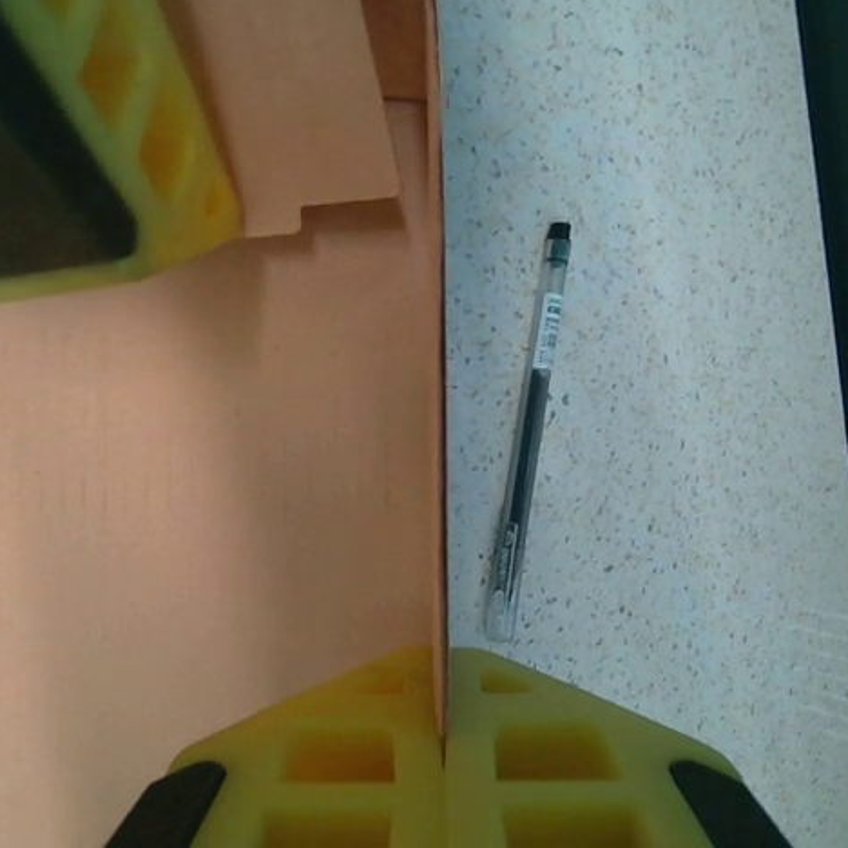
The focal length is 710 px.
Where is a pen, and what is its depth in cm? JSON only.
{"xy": [549, 299], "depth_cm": 24.2}
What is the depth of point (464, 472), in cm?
22.7
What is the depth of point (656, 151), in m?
0.29
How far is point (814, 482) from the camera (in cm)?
41.1
